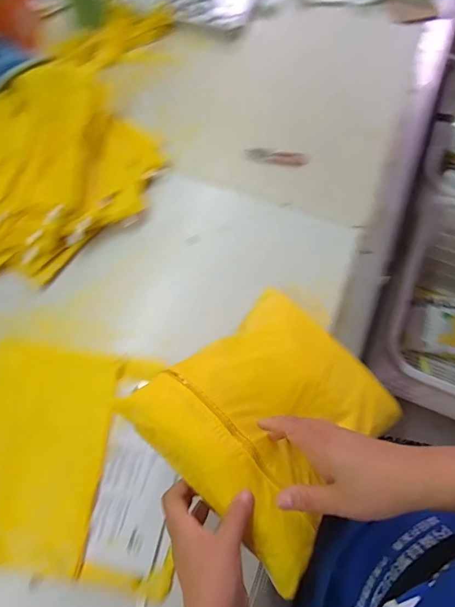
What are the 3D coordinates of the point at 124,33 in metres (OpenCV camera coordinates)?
(-0.200, -0.522, 0.773)

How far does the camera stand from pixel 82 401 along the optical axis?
0.543 metres

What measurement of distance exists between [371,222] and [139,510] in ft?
1.727

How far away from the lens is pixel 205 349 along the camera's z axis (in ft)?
1.517

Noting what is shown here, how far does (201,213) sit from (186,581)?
0.488 meters

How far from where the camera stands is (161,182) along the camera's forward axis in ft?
2.120

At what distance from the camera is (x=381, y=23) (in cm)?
83.5

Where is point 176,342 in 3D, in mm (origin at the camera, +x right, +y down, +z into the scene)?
(-78, 59, 598)

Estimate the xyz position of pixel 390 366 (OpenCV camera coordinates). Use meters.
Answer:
(0.431, 0.166, 1.022)

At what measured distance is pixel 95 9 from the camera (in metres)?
0.794

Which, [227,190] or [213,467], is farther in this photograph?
[227,190]

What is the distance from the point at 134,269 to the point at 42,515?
0.354m

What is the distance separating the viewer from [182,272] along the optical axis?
24.44 inches

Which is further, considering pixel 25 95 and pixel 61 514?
pixel 25 95

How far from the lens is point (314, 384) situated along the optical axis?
46.3 cm

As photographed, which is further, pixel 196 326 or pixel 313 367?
pixel 196 326

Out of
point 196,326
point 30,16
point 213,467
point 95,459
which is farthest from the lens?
point 30,16

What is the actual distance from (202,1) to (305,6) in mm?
221

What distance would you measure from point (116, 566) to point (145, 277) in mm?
382

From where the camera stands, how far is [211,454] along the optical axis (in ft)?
1.214

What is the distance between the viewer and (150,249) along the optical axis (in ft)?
2.031

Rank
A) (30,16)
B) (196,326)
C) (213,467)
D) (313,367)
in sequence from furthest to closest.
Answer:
(30,16) > (196,326) > (313,367) > (213,467)

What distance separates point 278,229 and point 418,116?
15.16 inches
